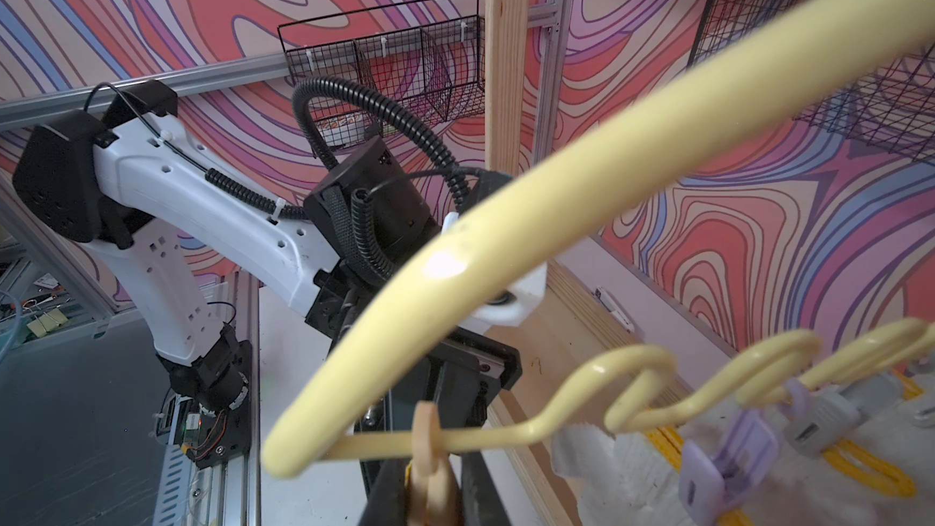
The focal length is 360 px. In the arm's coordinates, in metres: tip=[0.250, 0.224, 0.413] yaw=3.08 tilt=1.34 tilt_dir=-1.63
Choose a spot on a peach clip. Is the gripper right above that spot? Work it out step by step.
Peach clip: pixel (430, 498)
Spot straight below the gripper: (439, 468)
Offset right in the image ≈ -0.001 m
Offset up in the image ≈ -0.012 m
Image right, in the arm's axes = (cos(yaw), sin(yaw)) = (cos(3.08), sin(3.08)) = (-0.998, 0.062)
Image up, in the arm's axes = (-sin(yaw), cos(yaw)) = (-0.062, -0.998)
Move = offset right × image right + offset up × image up = -0.001 × (-0.998, 0.062) + (-0.012) × (-0.062, -0.998) = (0.002, 0.012) m
Target = tip + move = (0.250, 0.224) + (0.002, 0.012) = (0.252, 0.236) m
Distance to move = √(0.002² + 0.012²) = 0.012 m
Lined up (within 0.02 m)? 0.012 < 0.02, so yes
